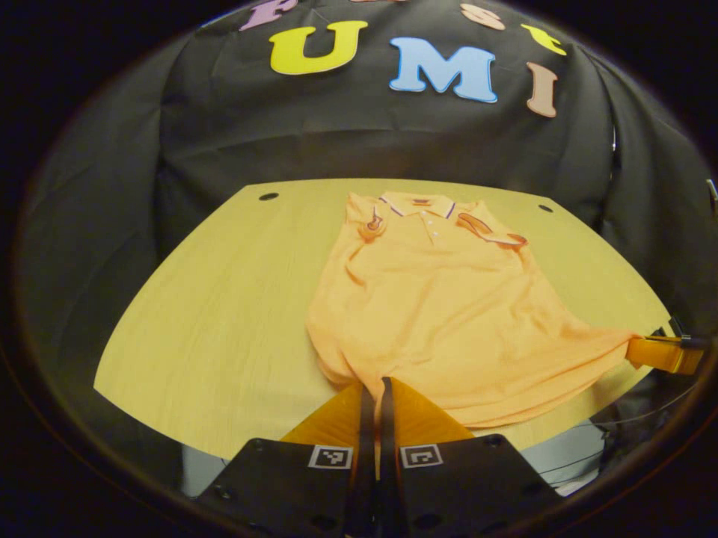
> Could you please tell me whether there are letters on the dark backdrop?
Yes, there are.
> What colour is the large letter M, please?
The letter M is blue.
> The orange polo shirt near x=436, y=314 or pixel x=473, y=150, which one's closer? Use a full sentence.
Of pixel x=473, y=150 and the orange polo shirt near x=436, y=314, the shallower in depth is the orange polo shirt near x=436, y=314.
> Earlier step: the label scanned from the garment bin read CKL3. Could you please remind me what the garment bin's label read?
It read CKL3.
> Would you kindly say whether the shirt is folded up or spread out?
The shirt is spread out on the table.
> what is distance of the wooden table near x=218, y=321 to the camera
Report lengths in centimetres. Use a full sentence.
The camera is separated from the wooden table near x=218, y=321 by 27.8 cm.
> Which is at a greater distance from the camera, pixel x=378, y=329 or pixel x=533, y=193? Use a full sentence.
Of pixel x=378, y=329 and pixel x=533, y=193, the one sitting further away is pixel x=533, y=193.
